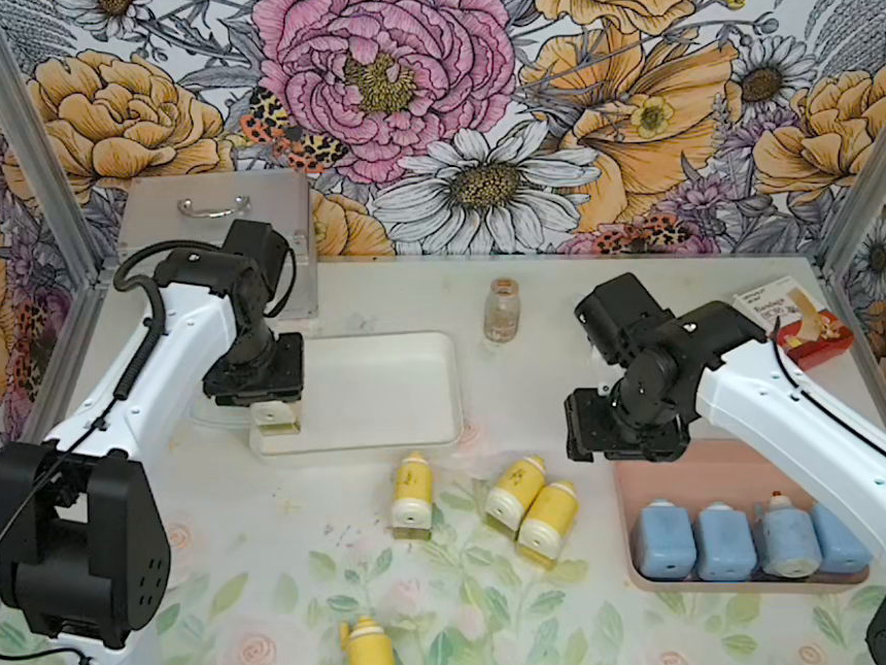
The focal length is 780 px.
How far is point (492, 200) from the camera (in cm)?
119.4
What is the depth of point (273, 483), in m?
0.989
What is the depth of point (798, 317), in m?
1.110
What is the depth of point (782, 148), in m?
1.126
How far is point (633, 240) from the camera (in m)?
1.262
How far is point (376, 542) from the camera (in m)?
0.945
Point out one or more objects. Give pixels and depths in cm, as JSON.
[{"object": "small glass bottle", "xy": [502, 316], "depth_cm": 112.7}]
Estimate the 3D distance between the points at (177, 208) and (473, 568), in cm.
61.6
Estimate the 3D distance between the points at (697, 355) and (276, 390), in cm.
43.0
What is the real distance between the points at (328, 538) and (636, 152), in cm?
67.6
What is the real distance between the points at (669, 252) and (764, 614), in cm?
59.8
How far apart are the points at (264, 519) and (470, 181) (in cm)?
56.1
